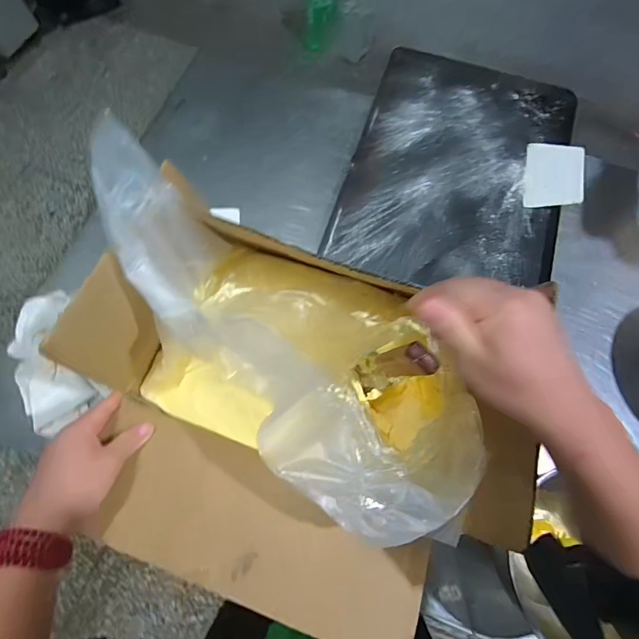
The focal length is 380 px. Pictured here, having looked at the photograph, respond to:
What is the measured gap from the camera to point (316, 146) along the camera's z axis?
2.603 ft

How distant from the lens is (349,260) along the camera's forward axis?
66.7 centimetres

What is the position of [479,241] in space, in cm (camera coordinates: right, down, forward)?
(28.9, -14.1, 67.8)

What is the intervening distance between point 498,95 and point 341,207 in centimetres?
41.5

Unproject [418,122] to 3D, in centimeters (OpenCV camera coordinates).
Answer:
(19.7, -39.0, 74.7)

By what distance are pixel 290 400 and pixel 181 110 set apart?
0.73 m

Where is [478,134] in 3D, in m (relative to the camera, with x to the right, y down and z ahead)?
(0.317, -0.370, 0.751)

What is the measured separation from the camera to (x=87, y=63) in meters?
1.77

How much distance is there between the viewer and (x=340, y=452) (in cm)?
34.3

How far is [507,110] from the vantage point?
2.498 feet

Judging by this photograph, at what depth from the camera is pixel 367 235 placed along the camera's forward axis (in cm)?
68.3

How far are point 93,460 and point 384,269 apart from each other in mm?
497

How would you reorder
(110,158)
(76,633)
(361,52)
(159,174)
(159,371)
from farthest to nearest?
(361,52), (76,633), (159,371), (159,174), (110,158)

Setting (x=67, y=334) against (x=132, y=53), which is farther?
(x=132, y=53)

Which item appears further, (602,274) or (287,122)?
(287,122)

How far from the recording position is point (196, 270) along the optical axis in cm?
45.1

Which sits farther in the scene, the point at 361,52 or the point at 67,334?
the point at 361,52

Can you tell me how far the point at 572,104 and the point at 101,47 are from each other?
206.4cm

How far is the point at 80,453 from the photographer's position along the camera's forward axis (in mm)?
350

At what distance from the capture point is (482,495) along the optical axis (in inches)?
13.63

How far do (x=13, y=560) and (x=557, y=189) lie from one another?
883mm

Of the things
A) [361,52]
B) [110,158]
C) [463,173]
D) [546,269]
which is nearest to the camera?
[110,158]
